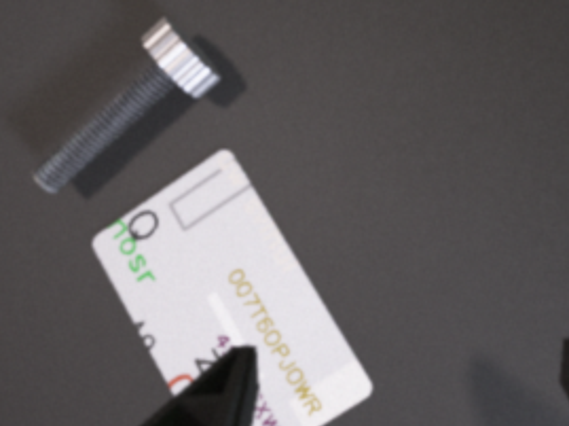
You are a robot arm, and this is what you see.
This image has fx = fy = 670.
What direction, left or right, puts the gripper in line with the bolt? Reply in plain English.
From what I can see, left.
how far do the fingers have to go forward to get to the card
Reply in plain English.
That'd be 9.0cm.
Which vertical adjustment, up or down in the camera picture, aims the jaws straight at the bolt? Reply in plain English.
Up, toward the bolt.
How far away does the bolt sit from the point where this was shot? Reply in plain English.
Depth: 19.9cm.
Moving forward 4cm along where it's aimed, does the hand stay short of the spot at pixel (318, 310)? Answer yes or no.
Yes
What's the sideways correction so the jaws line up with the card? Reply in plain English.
For the card: 4.7cm to the left.
